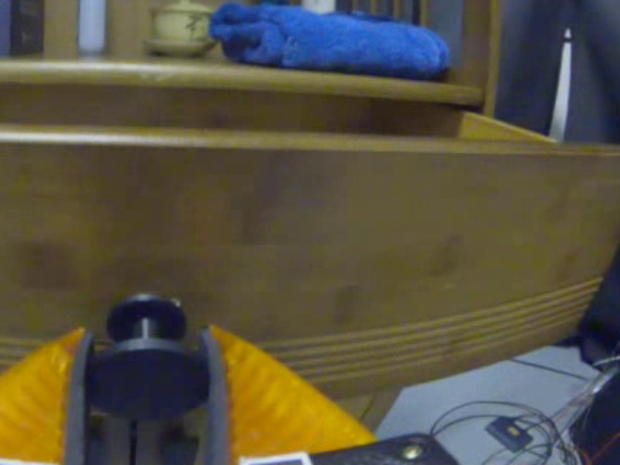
> Looking at this photo, what's the depth of the wooden drawer at [137, 228]?
approximately 5.7 inches
> How far is the small cup at [181, 24] from where the picture was taken?
approximately 17.6 inches
> Where along the depth axis is the point at [86, 147], counting from the camera?
approximately 4.9 inches
> quick q: the countertop at [21, 73] farther from cam than the point at [168, 8]? Write 1 for yes and 0 for no.
0
> I'm trying to figure out how much farther back the small white bottle at [92, 3] is than the folded blue towel at [330, 40]. Any idea?
approximately 3.5 inches
